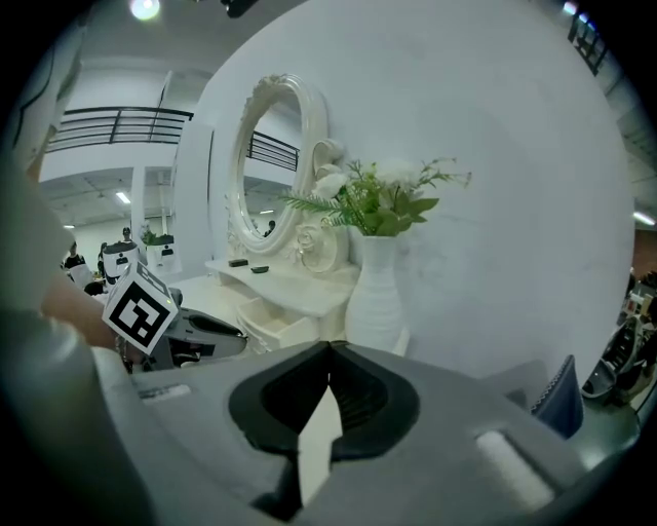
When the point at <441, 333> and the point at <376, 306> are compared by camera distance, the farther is the point at <441, 333>.
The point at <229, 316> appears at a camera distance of 369 millimeters.
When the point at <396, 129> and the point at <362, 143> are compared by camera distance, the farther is the point at <362, 143>.
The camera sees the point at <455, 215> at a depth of 223 millimeters.
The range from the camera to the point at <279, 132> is 452 millimeters.
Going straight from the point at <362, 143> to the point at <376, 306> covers 333 millimeters.
